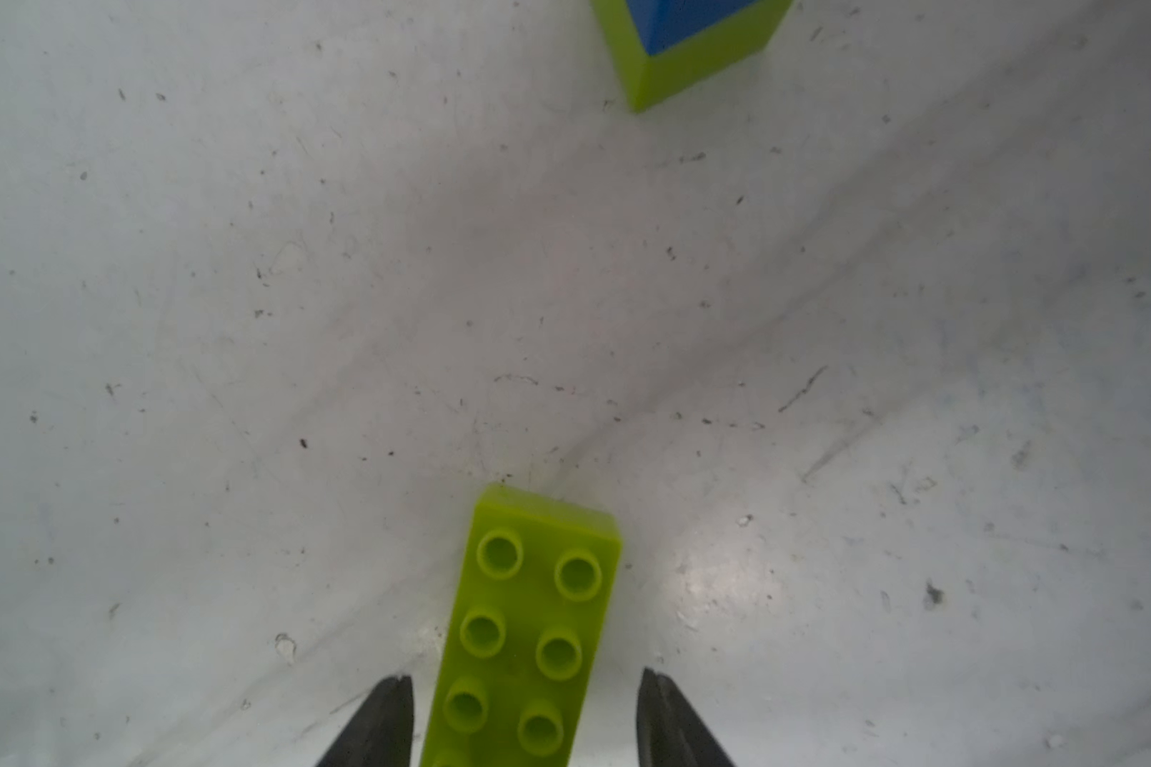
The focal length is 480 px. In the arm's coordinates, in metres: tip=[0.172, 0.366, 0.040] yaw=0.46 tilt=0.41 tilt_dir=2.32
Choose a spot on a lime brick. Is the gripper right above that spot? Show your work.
Lime brick: pixel (525, 594)
Going straight down, the gripper lands at: (528, 698)
Error right in the picture ≈ -0.001 m
Error up in the picture ≈ 0.019 m
Picture right, in the arm's axes = (cos(yaw), sin(yaw)) = (cos(0.46), sin(0.46)) = (0.896, 0.444)
Picture up, in the arm's axes = (-sin(yaw), cos(yaw)) = (-0.444, 0.896)
Move = error right · picture right + error up · picture up = -0.001 · (0.896, 0.444) + 0.019 · (-0.444, 0.896) = (-0.009, 0.017) m
Target = tip + move = (0.172, 0.366) + (-0.009, 0.017) = (0.163, 0.383) m
Length of the move = √((-0.009)² + 0.017²) = 0.019 m
Lined up (within 0.02 m)? 0.019 < 0.02, so yes
